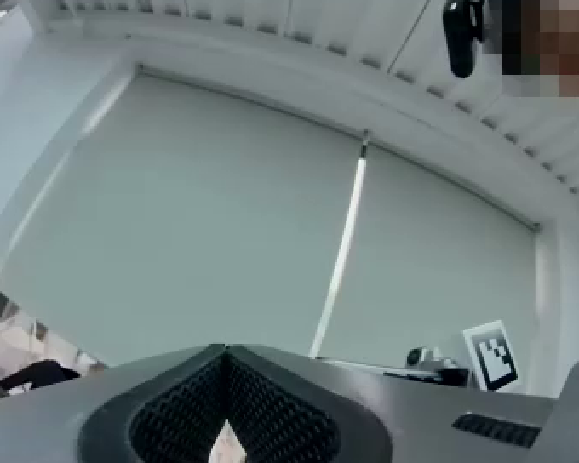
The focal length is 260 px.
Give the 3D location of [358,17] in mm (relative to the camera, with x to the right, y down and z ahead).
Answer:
(467, -1212, 1265)

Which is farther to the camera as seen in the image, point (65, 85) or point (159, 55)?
point (159, 55)

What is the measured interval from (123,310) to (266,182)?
1.000 metres

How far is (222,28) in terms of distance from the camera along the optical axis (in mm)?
1397

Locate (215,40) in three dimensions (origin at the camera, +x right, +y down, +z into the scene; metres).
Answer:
(-0.406, -1.212, 1.344)

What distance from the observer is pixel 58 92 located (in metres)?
1.098

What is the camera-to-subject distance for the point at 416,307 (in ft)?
4.594

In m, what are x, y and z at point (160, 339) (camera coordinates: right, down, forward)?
(-0.565, 0.511, 1.041)

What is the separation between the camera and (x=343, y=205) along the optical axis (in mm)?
1482

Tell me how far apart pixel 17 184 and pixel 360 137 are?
2085 mm

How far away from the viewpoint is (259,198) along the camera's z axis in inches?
54.21

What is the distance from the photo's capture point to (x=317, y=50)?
1.480 meters

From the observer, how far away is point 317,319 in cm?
124.8

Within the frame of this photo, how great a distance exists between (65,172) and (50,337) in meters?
1.063

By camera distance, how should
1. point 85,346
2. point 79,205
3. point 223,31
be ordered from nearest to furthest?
point 85,346, point 79,205, point 223,31

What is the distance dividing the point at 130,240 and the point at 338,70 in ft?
5.077

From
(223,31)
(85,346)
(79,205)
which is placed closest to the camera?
(85,346)

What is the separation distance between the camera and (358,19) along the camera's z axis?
1275mm

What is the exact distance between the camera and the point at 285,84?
1536 millimetres

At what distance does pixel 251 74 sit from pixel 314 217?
101.0 cm

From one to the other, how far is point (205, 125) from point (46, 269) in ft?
4.139
